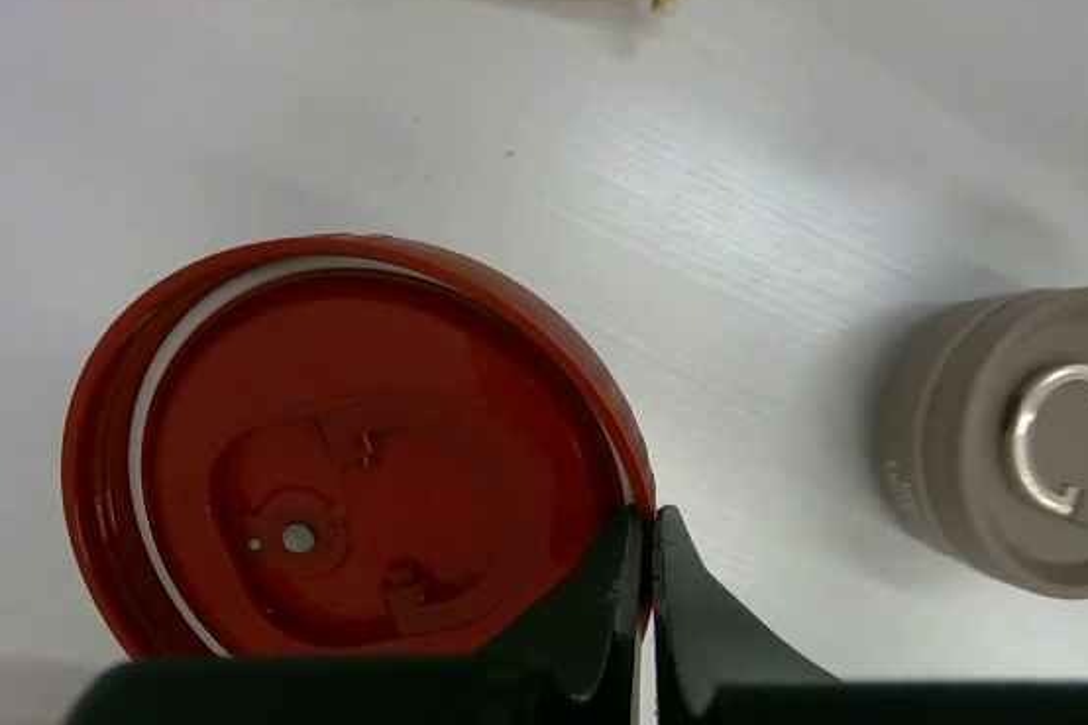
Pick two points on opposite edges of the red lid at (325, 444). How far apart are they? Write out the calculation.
Real span ≈ 11.1 cm
Endpoints: (63, 448), (640, 440)
Apparent span = √((640 − 63)² + (448 − 440)²) = 577 px
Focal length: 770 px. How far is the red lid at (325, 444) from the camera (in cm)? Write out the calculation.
Depth = focal length × real span ÷ apparent span = 770 × 11.1 ÷ 577 = 14.8 cm
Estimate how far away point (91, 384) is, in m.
0.142
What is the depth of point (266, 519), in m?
0.156
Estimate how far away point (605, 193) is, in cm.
28.8
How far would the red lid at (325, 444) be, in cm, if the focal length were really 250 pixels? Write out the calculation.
Depth = focal length × real span ÷ apparent span = 250 × 11.1 ÷ 577 = 4.8 cm
